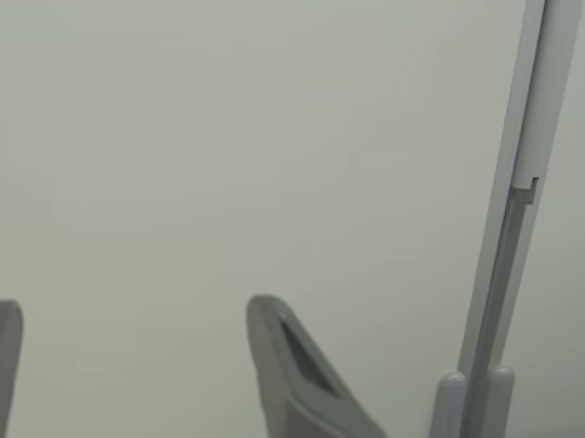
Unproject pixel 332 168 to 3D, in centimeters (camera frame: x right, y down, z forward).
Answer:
(4.2, -5.5, 69.5)

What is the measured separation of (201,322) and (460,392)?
39.4cm

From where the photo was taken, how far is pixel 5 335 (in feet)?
0.28

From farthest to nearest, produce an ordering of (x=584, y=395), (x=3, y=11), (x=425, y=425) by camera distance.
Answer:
1. (x=584, y=395)
2. (x=425, y=425)
3. (x=3, y=11)

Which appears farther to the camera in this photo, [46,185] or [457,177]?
[457,177]

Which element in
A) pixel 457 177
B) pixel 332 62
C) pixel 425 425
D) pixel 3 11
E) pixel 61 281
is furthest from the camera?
pixel 425 425

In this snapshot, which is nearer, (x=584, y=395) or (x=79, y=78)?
(x=79, y=78)

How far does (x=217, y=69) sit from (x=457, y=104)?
291mm

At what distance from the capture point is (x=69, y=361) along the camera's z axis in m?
0.61

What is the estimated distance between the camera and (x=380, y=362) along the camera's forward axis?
0.79 meters

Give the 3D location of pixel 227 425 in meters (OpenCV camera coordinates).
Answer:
(-0.077, 0.255, 0.716)

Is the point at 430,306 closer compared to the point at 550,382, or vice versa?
the point at 430,306

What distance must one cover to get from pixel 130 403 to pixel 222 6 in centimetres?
44.2

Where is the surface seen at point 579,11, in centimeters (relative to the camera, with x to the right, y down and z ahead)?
(32.1, -23.6, 77.9)

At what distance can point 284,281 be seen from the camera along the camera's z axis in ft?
2.30

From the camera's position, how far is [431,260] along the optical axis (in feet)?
2.58

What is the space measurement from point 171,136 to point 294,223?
17.6 centimetres

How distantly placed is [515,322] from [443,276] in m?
0.15

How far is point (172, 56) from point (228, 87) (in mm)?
66

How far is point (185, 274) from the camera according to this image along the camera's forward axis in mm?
648

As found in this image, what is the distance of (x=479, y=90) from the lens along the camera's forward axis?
2.467ft

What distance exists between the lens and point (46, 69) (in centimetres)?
53.8

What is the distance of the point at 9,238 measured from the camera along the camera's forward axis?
21.85 inches
